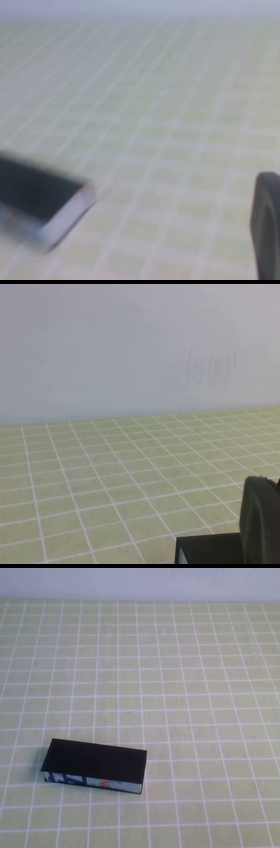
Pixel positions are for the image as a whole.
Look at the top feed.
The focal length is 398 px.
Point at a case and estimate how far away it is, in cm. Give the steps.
Position in the image: (23, 192)
Endpoints: (1, 229), (34, 165)
Size in pixels = sqrt((34 - 1)^2 + (229 - 165)^2) = 72 px
Real size ≈ 8.3 cm
Distance from the camera = focal length * real size / size in pixels = 398 * 8.3 / 72 = 45.9 cm
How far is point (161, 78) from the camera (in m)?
0.68
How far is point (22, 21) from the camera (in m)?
1.05
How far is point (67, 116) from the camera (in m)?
0.65
